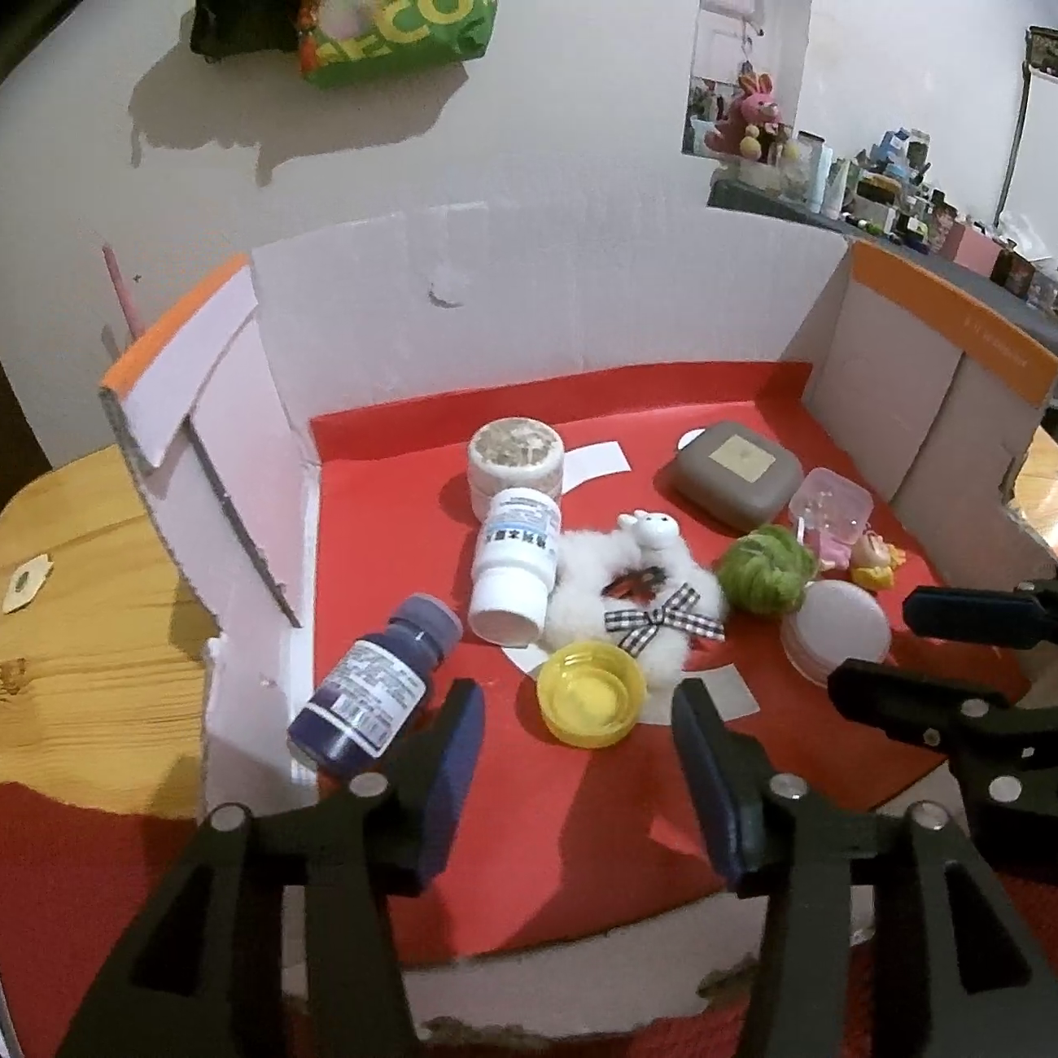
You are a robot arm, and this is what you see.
> Is the cap at (510,601) too wide to fit in a gripper that opens to 0.052 m?
no
> Is the lid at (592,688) less than 0.06 m wide?
yes
